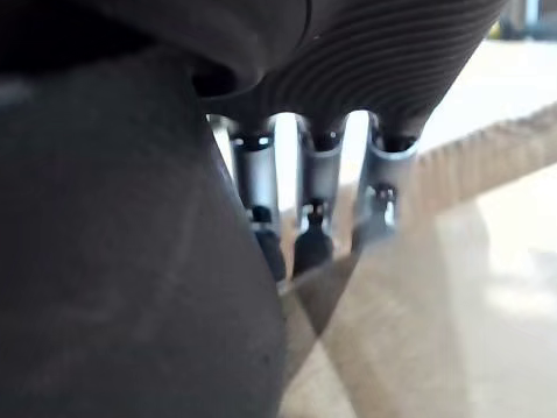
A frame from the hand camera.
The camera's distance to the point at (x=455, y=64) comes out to 7.8 cm.
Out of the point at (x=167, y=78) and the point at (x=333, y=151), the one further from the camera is the point at (x=333, y=151).
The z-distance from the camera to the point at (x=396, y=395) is 8.7 cm.
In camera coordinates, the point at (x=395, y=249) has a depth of 12.0 cm.
